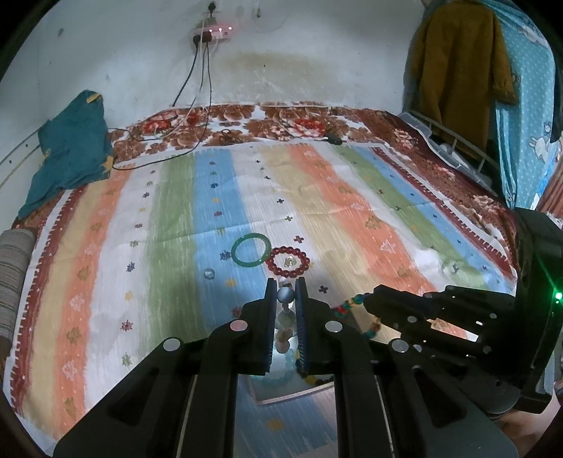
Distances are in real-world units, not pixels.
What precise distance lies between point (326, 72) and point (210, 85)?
0.569 meters

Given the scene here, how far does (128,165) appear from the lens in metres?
0.576

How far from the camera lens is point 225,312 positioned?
0.301 meters

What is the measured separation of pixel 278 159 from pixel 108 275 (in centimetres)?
56.8

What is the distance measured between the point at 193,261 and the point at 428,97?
1.341m

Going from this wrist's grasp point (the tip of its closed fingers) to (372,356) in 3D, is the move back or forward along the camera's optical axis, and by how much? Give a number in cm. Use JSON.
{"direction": "back", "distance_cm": 7.0}

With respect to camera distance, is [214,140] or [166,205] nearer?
[166,205]

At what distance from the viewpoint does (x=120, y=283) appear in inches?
11.57

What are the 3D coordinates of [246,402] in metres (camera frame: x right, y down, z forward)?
(-0.048, 0.211, 0.205)

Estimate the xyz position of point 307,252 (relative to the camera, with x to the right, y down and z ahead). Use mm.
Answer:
(41, 36, 401)

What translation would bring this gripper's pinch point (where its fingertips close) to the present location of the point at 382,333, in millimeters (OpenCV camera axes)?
(149, 120, 153)

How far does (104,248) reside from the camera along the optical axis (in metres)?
0.338

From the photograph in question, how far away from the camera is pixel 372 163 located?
0.729 m

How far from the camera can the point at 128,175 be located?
530 millimetres

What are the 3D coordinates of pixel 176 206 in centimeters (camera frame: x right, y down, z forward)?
(-25.2, -5.9, 45.5)

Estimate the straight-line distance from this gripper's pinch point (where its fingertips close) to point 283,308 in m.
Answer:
0.017

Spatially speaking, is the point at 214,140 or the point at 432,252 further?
the point at 214,140

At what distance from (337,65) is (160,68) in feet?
2.808

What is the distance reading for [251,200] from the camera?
490 mm

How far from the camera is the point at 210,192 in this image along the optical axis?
0.505 m

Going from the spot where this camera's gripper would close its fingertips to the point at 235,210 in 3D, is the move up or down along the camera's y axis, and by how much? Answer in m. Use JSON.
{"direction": "up", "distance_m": 0.083}

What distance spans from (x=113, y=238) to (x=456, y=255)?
818 mm

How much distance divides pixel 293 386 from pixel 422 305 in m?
0.196

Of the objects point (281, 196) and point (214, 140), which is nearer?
point (281, 196)

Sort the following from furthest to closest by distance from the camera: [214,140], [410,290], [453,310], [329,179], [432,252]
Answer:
[214,140], [329,179], [432,252], [410,290], [453,310]

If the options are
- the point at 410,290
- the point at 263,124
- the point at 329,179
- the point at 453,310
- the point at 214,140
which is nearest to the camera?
the point at 453,310

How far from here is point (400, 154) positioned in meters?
0.873
